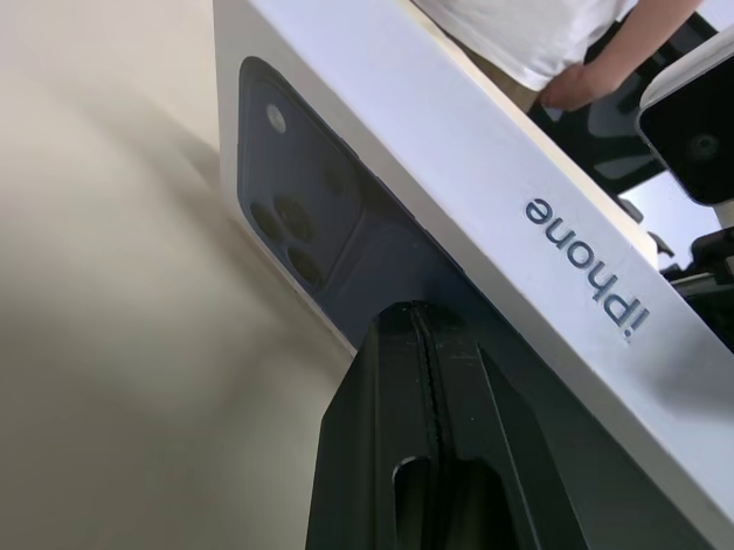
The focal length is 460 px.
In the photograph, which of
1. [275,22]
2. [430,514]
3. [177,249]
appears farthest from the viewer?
[177,249]

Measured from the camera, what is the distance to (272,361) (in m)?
0.122

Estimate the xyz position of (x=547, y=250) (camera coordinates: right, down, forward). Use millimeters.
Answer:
(32, -4, 81)

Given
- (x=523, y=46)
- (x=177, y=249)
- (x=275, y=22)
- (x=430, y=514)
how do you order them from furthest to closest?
1. (x=523, y=46)
2. (x=177, y=249)
3. (x=275, y=22)
4. (x=430, y=514)

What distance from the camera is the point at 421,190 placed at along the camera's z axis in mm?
82

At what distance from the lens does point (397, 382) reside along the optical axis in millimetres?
67

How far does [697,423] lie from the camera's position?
7.8 cm

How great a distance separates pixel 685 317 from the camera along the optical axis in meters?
0.083

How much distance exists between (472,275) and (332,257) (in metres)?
0.040

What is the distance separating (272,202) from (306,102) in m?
0.038

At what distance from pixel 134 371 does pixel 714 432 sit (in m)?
0.114

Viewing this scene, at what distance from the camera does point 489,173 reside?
0.084m

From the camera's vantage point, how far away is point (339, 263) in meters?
0.111

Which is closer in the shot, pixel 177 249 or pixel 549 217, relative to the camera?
pixel 549 217

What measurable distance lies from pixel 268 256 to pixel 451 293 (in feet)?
0.227

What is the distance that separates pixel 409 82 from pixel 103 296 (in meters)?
0.083

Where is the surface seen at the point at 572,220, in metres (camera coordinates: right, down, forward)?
(0.037, -0.010, 0.083)

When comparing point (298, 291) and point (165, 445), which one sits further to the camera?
point (298, 291)

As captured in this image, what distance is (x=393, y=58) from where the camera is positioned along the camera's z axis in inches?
3.33

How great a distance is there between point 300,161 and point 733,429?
9.6 cm

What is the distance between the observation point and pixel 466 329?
0.080 meters

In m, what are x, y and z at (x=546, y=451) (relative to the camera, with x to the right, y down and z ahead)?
(0.024, 0.024, 0.061)
